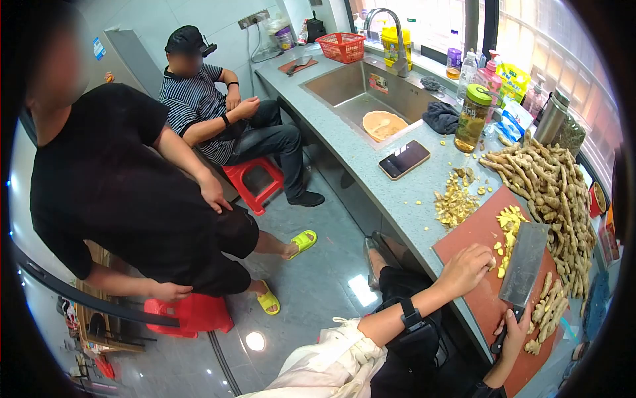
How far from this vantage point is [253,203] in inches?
56.56

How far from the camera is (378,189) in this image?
496 mm

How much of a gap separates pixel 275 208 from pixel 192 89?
1006 millimetres

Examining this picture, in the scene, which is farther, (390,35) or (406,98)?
(406,98)

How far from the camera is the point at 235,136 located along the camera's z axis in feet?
3.312

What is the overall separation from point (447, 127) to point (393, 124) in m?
0.366

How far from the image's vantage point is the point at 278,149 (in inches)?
45.81

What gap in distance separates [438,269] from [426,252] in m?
0.048

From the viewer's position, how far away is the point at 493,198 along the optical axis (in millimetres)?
382

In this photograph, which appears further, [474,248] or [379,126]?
[379,126]

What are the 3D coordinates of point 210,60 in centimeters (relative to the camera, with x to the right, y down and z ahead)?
(-88.2, -108.2, 120.3)

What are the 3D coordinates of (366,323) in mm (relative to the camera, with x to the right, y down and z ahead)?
(89, 242, 318)

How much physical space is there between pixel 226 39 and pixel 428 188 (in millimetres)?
1726

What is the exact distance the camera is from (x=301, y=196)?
140.1cm

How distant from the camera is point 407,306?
1.038 ft

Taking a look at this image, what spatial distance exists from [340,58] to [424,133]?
2.258ft

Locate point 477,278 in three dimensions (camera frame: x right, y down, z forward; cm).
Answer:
(30.8, 16.3, 27.8)

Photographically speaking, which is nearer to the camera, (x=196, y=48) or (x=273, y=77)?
(x=196, y=48)

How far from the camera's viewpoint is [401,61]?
639 millimetres

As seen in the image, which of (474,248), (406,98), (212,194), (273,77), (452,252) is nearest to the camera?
(474,248)

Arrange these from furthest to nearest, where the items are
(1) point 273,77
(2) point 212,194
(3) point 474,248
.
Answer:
(1) point 273,77
(2) point 212,194
(3) point 474,248

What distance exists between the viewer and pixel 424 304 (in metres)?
0.301

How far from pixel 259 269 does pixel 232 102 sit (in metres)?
1.070
